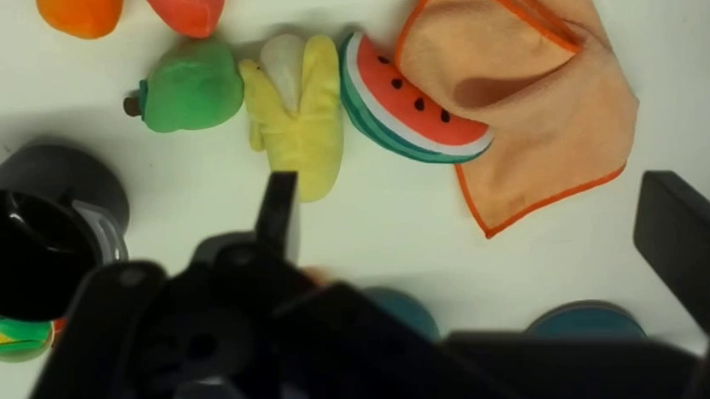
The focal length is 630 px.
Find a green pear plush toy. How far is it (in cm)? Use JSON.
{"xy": [190, 96], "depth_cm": 41.9}
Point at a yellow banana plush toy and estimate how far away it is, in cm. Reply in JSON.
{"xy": [292, 83], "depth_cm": 43.4}
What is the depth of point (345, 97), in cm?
45.0
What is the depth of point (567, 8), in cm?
44.9
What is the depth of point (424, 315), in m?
0.56
